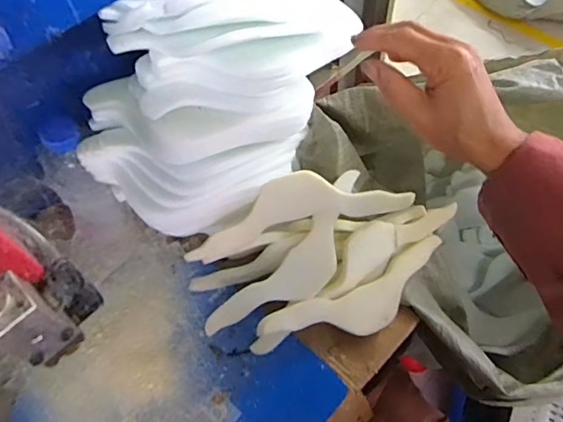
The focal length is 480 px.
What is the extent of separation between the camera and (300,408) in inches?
21.63

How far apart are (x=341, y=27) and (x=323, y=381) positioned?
0.406 meters

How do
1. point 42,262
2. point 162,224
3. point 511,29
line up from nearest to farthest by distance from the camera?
point 42,262
point 162,224
point 511,29

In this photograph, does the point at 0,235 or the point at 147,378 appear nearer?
the point at 0,235

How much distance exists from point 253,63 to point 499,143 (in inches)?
10.06

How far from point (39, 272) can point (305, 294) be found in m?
0.300

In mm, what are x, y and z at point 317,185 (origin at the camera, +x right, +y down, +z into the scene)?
(42, -29, 552)

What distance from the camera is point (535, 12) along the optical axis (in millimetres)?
1685

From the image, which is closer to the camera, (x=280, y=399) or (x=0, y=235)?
(x=0, y=235)

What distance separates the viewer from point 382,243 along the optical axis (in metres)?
0.593

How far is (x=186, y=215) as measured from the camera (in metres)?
0.544

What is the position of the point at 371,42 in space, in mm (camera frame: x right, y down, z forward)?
(71, -133, 376)

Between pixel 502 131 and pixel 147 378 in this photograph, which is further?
pixel 147 378

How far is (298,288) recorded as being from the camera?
55.8 cm

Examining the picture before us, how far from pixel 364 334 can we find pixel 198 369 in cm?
20.5

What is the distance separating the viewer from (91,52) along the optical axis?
611 mm

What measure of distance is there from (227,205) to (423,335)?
1.159 feet

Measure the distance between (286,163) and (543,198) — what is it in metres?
0.303

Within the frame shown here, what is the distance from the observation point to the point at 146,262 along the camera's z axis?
2.145 ft

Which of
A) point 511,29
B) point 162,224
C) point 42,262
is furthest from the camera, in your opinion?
point 511,29

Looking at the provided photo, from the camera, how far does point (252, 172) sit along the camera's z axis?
22.17 inches

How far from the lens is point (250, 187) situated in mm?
571

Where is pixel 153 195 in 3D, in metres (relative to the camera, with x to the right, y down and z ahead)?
(-0.139, -0.017, 0.529)
